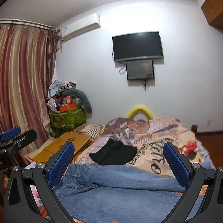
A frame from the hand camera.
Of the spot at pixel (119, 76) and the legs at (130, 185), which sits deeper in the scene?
The spot at pixel (119, 76)
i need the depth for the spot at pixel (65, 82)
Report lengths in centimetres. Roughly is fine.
Roughly 177 centimeters
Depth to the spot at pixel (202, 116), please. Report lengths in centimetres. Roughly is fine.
Roughly 128 centimeters
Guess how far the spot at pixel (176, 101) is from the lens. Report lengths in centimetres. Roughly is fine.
Roughly 140 centimeters
